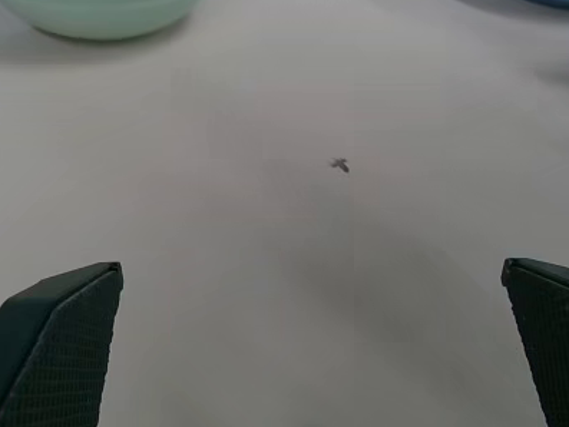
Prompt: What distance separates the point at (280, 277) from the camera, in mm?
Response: Looks like 180 millimetres.

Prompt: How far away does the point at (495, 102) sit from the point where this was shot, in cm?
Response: Its depth is about 27.9 centimetres.

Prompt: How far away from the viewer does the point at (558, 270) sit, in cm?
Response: About 9.2 centimetres.

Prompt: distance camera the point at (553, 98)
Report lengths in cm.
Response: Approximately 28.6 centimetres.

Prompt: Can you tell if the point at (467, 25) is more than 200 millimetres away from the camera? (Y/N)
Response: Y

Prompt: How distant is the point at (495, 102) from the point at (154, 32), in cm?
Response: Around 17.4 centimetres.

